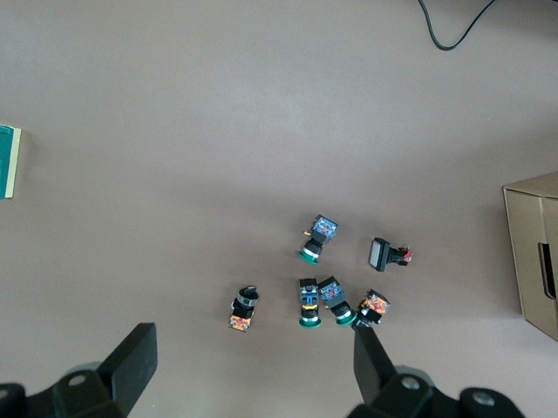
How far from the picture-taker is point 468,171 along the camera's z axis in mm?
550

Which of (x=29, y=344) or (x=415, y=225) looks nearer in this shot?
(x=415, y=225)

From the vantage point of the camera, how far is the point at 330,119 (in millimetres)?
540

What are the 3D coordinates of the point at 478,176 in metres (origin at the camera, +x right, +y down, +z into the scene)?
(0.324, -0.056, 0.551)

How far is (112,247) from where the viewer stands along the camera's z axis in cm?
58.4

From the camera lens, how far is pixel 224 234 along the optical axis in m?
0.576

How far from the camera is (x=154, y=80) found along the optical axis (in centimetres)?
53.4

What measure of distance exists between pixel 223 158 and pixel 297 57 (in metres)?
0.199

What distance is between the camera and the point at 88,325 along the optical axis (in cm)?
60.9

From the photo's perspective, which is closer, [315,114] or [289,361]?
[315,114]

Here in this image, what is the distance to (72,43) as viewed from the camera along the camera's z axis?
1.728 feet

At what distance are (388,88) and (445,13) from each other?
0.452ft

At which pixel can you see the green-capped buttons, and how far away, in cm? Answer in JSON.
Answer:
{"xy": [309, 300], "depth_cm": 55.9}

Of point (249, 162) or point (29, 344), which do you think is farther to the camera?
point (29, 344)

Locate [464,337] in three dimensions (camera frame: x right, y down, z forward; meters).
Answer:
(0.329, 0.229, 0.601)

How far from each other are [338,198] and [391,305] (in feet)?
0.698

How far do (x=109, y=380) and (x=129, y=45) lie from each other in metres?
0.551

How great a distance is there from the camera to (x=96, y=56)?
529 millimetres
